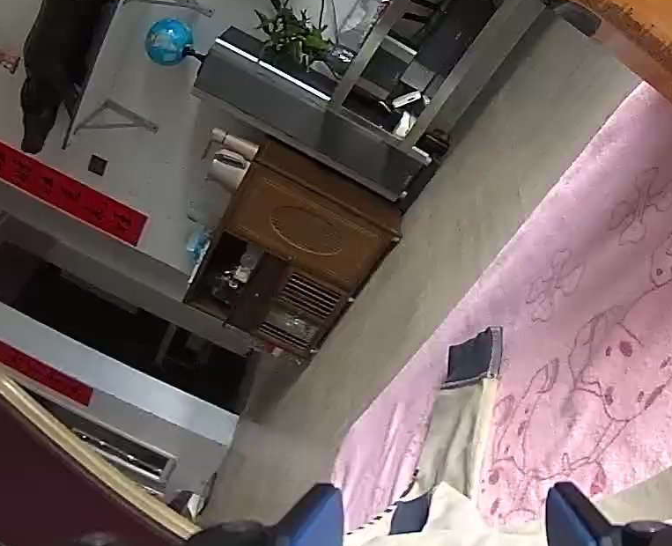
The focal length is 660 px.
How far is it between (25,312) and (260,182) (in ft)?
7.874

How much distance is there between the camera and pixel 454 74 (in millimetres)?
2249

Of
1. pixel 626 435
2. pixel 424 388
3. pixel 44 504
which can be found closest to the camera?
pixel 626 435

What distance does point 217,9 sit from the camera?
2.457 m

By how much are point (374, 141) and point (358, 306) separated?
2.154 ft

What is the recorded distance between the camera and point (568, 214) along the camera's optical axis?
0.551 metres

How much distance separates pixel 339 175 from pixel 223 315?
2.762ft

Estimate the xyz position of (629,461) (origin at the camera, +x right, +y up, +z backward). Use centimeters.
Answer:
(16.7, -10.8, -33.9)

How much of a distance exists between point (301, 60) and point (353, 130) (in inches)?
13.73

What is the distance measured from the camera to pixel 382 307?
2.331m

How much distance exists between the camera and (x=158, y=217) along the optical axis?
10.113ft

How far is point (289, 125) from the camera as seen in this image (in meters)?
2.492

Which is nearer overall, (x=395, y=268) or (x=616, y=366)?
(x=616, y=366)

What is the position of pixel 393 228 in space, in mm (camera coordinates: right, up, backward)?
(221, 174, -2561)

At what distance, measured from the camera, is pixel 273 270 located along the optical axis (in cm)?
271.5

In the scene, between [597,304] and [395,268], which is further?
[395,268]

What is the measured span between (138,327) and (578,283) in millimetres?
4281

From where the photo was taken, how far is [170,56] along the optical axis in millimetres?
2452

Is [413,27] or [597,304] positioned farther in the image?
[413,27]

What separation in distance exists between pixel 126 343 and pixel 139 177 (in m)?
1.749

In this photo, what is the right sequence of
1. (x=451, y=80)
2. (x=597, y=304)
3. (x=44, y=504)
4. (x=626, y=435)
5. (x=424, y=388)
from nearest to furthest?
(x=626, y=435) < (x=597, y=304) < (x=424, y=388) < (x=44, y=504) < (x=451, y=80)

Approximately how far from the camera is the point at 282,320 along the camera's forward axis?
287.0 centimetres

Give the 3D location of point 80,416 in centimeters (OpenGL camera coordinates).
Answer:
(-171.2, -89.0, -403.5)
